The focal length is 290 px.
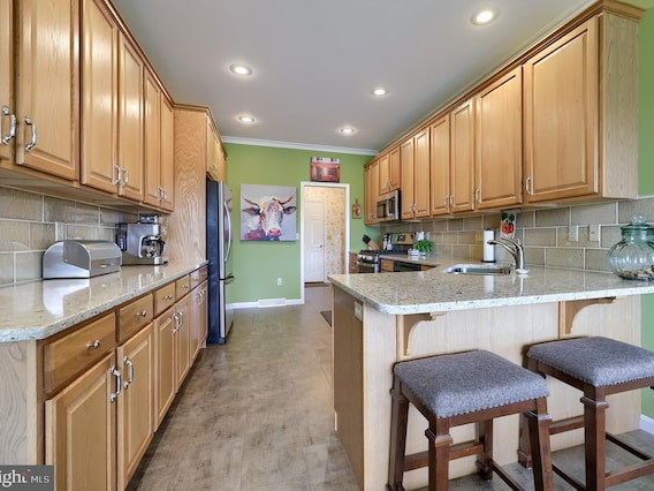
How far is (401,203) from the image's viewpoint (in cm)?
380

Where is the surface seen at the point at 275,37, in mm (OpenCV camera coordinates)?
(-375, -1550, 2223)

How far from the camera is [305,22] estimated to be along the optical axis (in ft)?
6.75

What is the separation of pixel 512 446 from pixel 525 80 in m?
2.24

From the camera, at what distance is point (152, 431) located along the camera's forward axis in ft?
5.05

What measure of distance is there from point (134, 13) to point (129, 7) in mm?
56

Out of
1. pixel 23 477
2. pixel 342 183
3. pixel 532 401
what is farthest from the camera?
pixel 342 183

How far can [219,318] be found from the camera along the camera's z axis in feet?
10.3

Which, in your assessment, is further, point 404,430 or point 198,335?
point 198,335

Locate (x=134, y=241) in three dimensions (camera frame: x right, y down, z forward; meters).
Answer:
(-1.50, -0.03, 2.39)

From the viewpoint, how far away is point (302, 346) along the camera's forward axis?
3.06 meters

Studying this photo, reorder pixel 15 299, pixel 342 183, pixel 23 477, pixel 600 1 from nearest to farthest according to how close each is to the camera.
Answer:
pixel 23 477, pixel 15 299, pixel 600 1, pixel 342 183

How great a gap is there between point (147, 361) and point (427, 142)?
3095mm

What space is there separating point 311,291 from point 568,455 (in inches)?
198

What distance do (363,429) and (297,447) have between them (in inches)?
22.9

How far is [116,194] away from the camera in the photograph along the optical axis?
5.88ft

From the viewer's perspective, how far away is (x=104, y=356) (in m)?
1.11

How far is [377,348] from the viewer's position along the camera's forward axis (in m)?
1.20

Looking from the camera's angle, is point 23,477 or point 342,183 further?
point 342,183

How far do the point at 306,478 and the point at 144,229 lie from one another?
207 centimetres

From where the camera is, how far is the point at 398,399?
44.5 inches

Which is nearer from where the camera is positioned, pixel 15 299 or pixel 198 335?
pixel 15 299

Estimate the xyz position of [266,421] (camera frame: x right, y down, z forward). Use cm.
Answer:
(-37, 109, 184)
